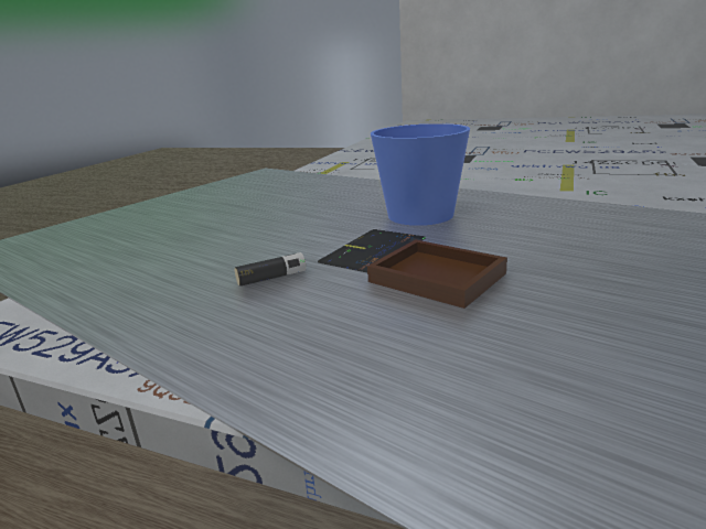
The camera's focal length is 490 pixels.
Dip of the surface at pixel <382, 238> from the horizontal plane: 0 deg
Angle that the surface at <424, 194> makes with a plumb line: 10 deg
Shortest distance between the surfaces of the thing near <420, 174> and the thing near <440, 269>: 69 mm
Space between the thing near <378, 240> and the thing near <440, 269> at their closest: 4 mm
